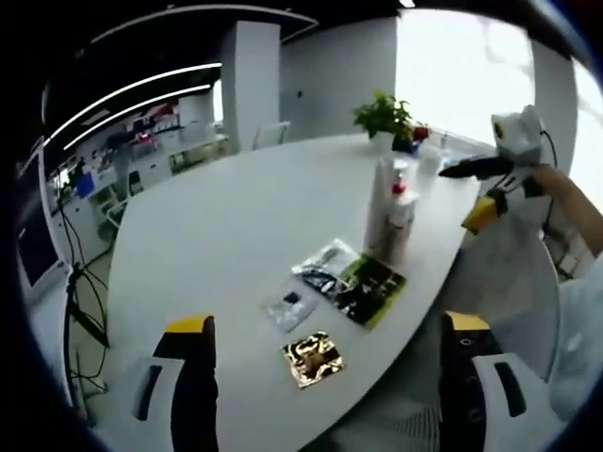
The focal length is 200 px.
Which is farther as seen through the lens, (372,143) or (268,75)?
(268,75)

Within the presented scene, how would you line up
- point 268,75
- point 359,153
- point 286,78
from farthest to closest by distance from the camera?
1. point 286,78
2. point 268,75
3. point 359,153

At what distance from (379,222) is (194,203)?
1.818 ft

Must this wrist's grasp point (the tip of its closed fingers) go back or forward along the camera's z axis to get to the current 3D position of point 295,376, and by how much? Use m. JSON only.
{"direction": "forward", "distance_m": 0.063}

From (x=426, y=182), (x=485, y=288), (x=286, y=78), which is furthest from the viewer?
(x=286, y=78)

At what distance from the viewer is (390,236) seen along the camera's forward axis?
0.306 meters

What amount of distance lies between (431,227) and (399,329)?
0.963ft

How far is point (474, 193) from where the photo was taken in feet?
2.114

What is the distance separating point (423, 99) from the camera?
166.4 centimetres

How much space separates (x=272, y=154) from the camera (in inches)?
38.07

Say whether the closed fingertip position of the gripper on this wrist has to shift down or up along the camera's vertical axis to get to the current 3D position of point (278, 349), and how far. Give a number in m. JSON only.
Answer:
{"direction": "down", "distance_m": 0.097}

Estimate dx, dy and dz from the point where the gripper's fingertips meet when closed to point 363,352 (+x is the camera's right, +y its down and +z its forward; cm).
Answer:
(5.4, 9.9, 8.8)

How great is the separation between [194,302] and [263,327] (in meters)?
0.129

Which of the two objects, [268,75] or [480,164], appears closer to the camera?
[480,164]

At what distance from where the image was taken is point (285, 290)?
0.966 ft

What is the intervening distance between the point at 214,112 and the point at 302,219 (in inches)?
219.79

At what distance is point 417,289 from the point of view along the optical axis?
0.289 m

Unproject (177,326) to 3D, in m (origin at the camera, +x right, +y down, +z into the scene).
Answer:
(-0.075, 0.049, 0.075)

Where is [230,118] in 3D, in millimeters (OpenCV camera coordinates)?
(-1261, -1581, 2238)

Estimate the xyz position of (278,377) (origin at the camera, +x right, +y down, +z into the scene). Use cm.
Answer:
(-5.0, 16.9, 18.5)

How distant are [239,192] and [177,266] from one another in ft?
1.098

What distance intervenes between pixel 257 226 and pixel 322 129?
2.809 metres

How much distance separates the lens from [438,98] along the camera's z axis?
1544 mm

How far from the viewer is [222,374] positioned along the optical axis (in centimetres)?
17.8

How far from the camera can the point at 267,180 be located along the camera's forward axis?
66.4cm

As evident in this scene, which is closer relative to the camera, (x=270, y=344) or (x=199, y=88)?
(x=270, y=344)

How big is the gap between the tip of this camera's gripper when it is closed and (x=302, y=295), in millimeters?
172
